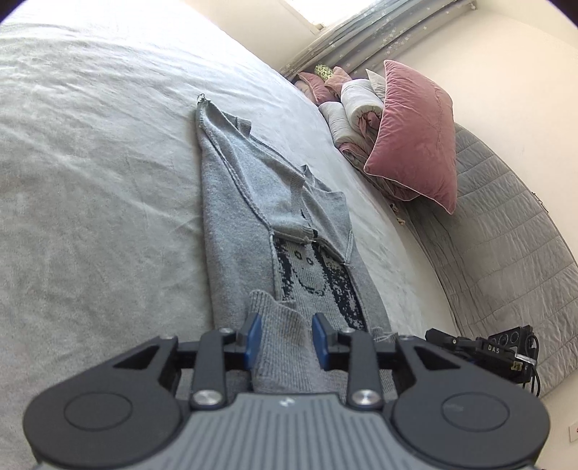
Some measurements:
Q1. Does the gap between the lens and the pink pillow at pixel (415, 133) exceed 1400 mm?
[a] Yes
[b] No
A1. b

Q2. The point at (197, 261) closer than the grey knit sweater at pixel (245, 231)?
[a] Yes
[b] No
A2. a

Q3. How far is the pink pillow at pixel (415, 133) to the grey knit sweater at pixel (245, 231)?
[a] 1262 mm
[b] 893 mm
A3. b

Q4. Calculate the distance from the point at (150, 367) to the quilted grey headboard at pixel (506, 246).
[a] 1807 mm
[b] 1229 mm
[c] 836 mm
A4. b

Q5. How far from the camera would you say the point at (434, 264) is?
[a] 611 mm
[b] 367 mm
[c] 1019 mm
A5. c

Q6. How much is the distance from the point at (197, 261) to the point at (264, 97)?
[a] 300 mm
[b] 614 mm
A6. b

Q7. Looking at this photo, is the quilted grey headboard at pixel (506, 246) or the point at (193, 101) farther from where the picture was taken?
[a] the point at (193, 101)
[b] the quilted grey headboard at pixel (506, 246)
A7. b

